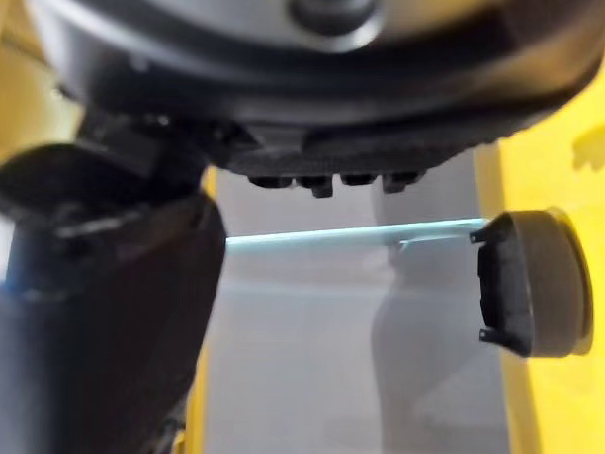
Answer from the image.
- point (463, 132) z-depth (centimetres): 6
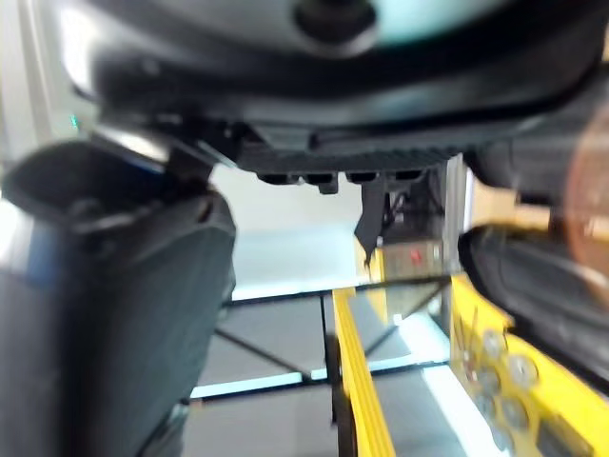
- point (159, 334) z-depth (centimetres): 6
